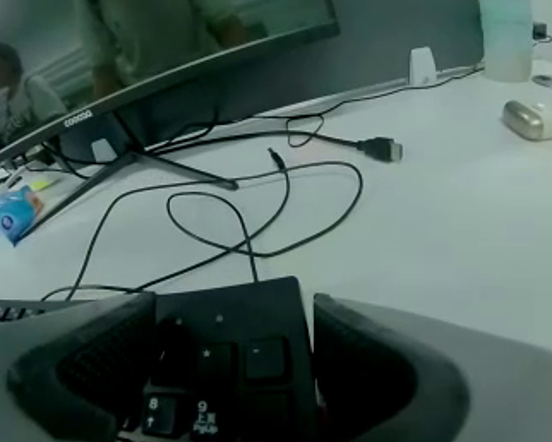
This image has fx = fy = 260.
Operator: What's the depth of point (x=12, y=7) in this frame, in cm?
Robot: 13.9 cm from the camera.
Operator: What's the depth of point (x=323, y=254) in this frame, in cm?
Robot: 16.6 cm from the camera.
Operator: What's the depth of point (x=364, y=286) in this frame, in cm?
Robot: 14.3 cm from the camera.
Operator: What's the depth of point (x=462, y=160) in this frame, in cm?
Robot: 19.8 cm from the camera.
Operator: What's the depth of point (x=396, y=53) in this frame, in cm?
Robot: 31.8 cm from the camera.
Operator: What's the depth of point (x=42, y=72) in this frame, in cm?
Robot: 19.1 cm from the camera.
